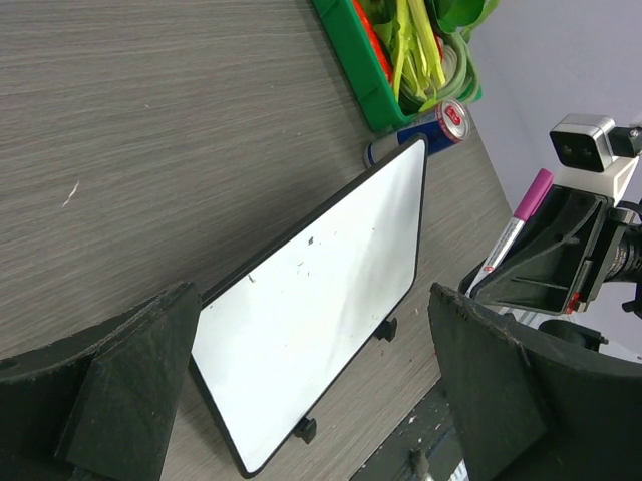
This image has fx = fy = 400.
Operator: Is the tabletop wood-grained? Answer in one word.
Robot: Yes
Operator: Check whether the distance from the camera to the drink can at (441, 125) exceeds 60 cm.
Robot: no
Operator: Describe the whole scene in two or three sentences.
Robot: A small whiteboard with a black frame stands on a grey wood-grained table, seen between two dark gripper fingers. Behind it are a blue and silver drink can and a green basket of what look like vegetables. On the right, another robot gripper holds a marker with a pink cap.
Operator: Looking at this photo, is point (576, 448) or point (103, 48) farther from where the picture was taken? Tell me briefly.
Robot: Farther: point (103, 48)
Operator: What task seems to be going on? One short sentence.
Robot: A robot arm holding a pink-capped marker seems to be getting ready to write on a whiteboard.
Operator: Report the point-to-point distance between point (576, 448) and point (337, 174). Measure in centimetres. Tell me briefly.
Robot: approx 45.5 cm
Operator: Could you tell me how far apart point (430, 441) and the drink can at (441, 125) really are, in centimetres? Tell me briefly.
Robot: The distance is about 39.0 cm.
